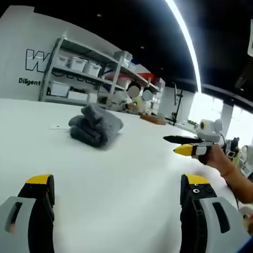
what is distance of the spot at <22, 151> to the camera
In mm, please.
146 mm
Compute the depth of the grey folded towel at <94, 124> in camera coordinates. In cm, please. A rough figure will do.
28 cm
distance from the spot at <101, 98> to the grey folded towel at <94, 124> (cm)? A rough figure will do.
284 cm
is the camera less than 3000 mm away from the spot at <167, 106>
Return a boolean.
False
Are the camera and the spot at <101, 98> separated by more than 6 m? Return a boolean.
False
